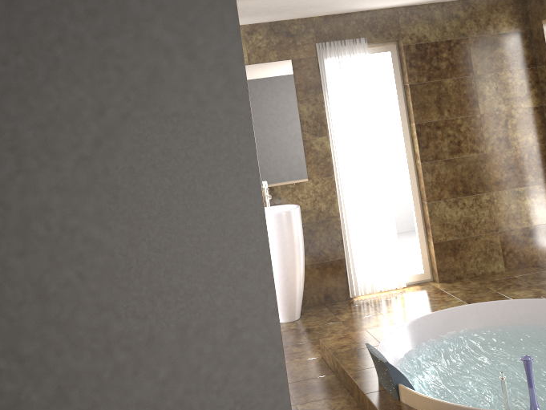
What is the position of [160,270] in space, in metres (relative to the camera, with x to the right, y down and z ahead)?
(-0.34, 0.20, 2.19)

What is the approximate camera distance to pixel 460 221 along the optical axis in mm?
6478

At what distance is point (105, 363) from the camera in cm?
219

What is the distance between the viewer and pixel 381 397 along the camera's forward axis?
13.2ft

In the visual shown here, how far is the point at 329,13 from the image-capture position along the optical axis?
5.94m

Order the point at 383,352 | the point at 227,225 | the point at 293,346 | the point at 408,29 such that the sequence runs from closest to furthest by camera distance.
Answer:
1. the point at 227,225
2. the point at 383,352
3. the point at 293,346
4. the point at 408,29

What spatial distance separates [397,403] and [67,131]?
2546 millimetres

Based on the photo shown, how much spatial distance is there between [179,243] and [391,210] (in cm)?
436

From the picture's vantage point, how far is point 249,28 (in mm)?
5934

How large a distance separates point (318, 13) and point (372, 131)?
1166 mm

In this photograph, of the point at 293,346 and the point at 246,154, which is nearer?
the point at 246,154

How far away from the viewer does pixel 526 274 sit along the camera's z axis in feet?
21.0

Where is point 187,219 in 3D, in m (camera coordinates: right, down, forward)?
(-0.27, 0.04, 2.18)

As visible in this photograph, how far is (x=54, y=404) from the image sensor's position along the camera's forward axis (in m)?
2.17

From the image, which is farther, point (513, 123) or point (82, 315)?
point (513, 123)

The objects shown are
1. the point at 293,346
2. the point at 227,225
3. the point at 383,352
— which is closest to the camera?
the point at 227,225

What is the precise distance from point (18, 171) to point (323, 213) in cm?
433

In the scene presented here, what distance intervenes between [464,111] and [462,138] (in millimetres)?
243

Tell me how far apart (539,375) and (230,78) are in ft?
9.45

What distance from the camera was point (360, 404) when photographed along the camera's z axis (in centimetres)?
424

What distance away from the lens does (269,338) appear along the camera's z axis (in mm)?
2274

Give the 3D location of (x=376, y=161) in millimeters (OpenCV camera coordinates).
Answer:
(916, -388, 6233)

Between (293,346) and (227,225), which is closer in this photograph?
(227,225)
